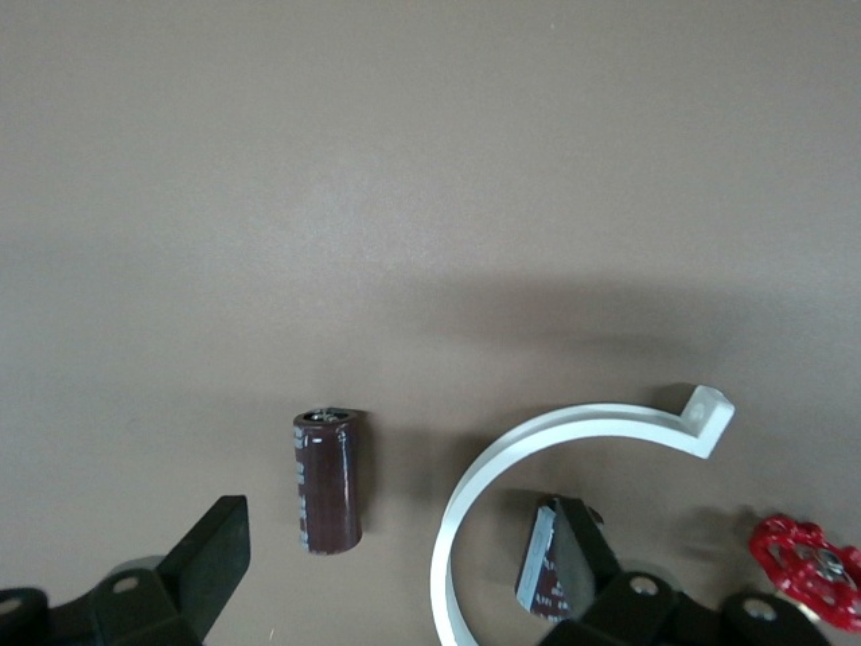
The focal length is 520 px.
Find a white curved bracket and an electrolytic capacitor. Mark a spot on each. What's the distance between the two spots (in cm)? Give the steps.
White curved bracket: pixel (533, 435), depth: about 22.6 cm
Electrolytic capacitor: pixel (330, 479), depth: about 23.7 cm
Offset in the image plane: about 9.3 cm
Depth offset = 23.7 - 22.6 = 1.1 cm
Total distance = sqrt(offset in the image plane^2 + depth offset^2) = sqrt(9.3^2 + 1.1^2) = 9.4 cm
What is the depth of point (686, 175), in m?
0.232
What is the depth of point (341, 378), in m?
0.259
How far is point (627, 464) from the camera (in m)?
0.245
